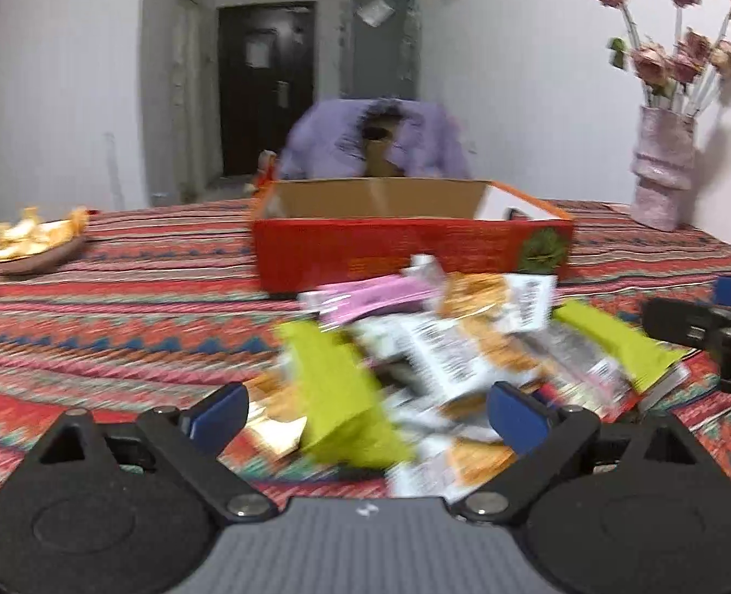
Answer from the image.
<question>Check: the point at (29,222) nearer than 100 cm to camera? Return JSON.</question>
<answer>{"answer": true}</answer>
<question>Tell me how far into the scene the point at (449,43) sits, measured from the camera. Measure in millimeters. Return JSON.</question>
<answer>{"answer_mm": 2017}</answer>
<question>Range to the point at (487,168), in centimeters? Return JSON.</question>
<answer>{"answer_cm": 175.0}</answer>
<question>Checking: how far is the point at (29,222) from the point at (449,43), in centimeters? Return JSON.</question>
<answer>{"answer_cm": 230.7}</answer>
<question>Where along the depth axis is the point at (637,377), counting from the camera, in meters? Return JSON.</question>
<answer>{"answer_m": 0.227}</answer>
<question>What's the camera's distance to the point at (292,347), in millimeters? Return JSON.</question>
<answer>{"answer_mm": 264}</answer>
